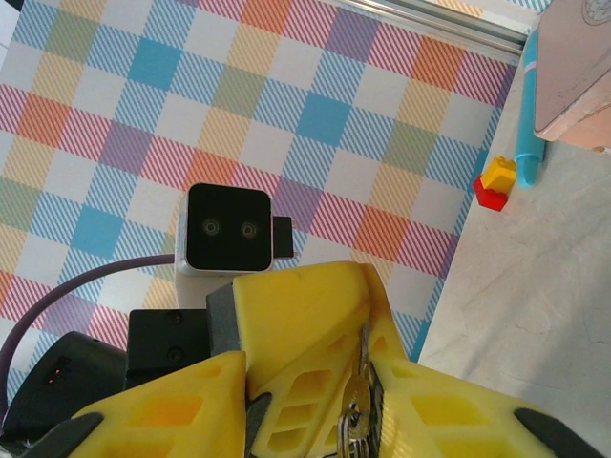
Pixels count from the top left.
Direction to move the gripper sideways, away from the small brassy padlock at pixel (355, 397): left.
Horizontal side of the key at pixel (363, 340) where the fingertips appear: left
